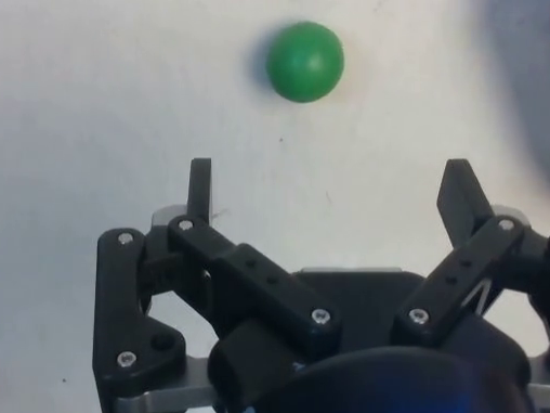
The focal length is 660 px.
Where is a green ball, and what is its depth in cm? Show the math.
Location: (305, 61)
Opposite edges: (304, 21), (304, 102)
Apparent span = 102 − 21 = 81 px
True span ≈ 4.3 cm
Depth = focal length × true span ÷ apparent span = 660 × 4.3 ÷ 81 = 35.0 cm
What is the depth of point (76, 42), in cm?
39.3
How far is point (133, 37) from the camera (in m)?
0.391
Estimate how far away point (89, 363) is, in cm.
55.5
